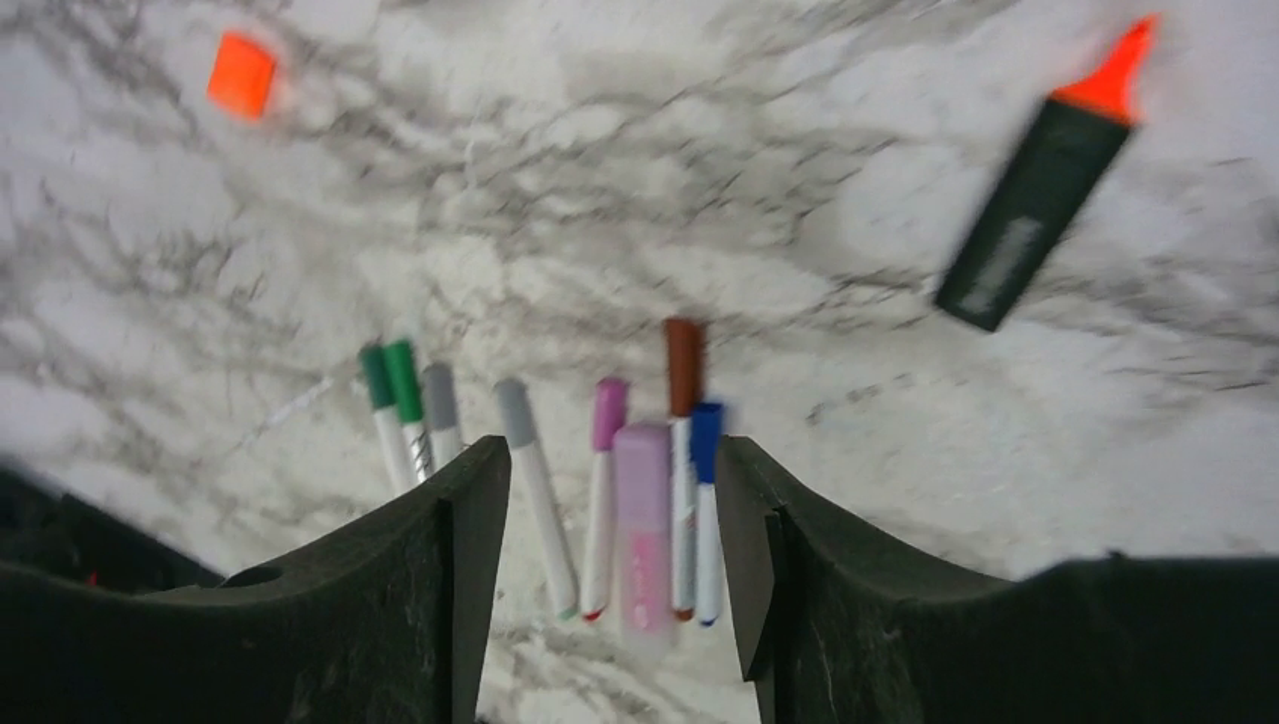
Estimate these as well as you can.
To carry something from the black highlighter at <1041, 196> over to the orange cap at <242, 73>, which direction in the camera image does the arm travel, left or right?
left

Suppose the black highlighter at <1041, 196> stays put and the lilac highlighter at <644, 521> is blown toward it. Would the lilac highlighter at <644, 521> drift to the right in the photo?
yes

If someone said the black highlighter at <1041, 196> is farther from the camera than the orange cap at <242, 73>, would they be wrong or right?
wrong

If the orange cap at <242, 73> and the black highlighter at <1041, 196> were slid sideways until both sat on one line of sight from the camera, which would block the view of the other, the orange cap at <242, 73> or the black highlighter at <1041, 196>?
the black highlighter

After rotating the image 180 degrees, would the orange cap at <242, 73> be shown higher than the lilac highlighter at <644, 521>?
no

